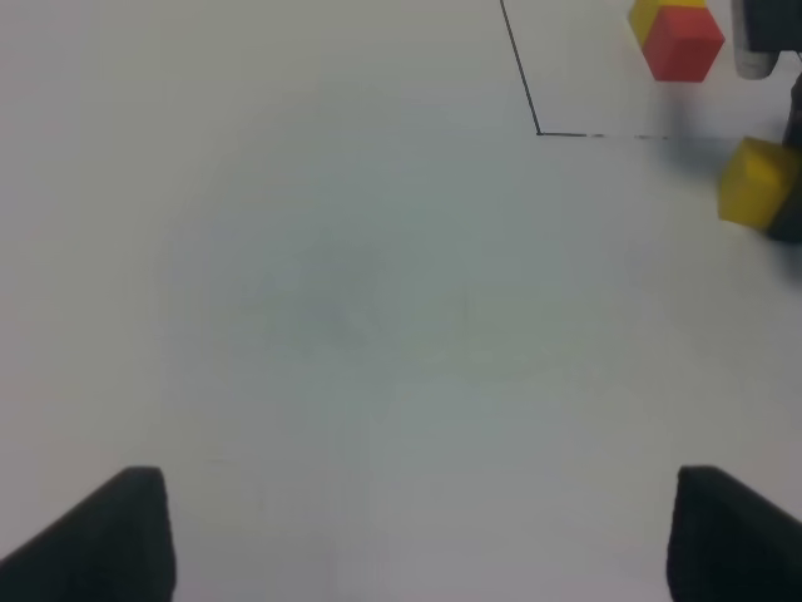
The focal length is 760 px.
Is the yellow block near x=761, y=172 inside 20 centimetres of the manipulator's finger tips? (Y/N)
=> N
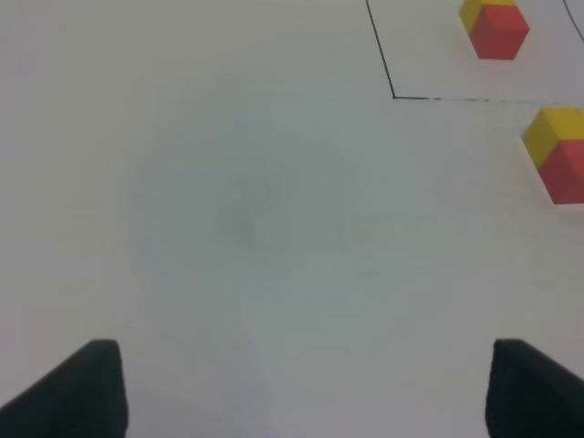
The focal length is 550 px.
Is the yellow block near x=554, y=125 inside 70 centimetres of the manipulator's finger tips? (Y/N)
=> Y
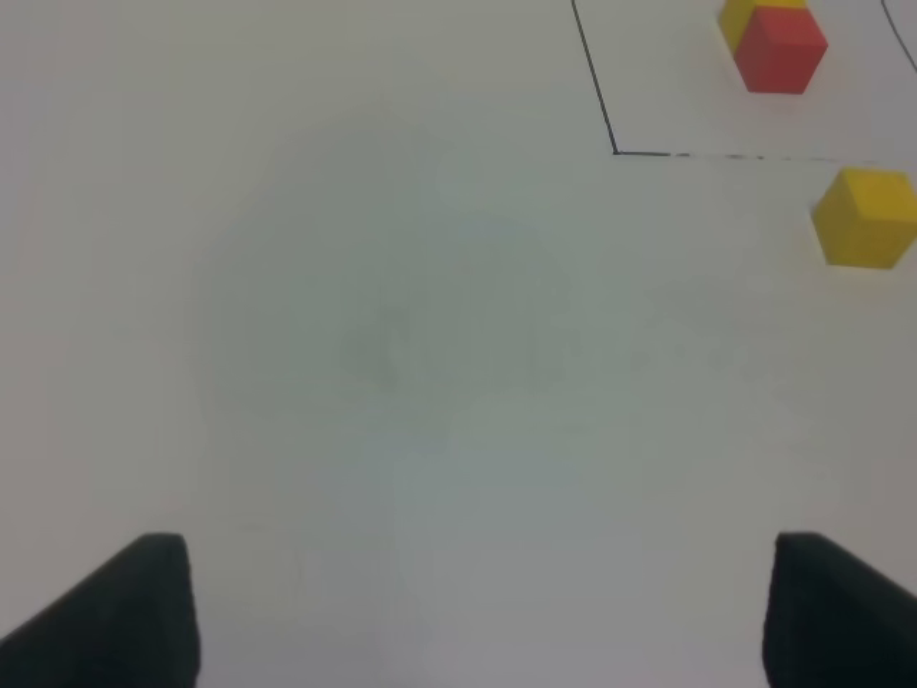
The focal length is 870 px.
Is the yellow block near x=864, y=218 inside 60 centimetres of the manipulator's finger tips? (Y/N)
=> Y
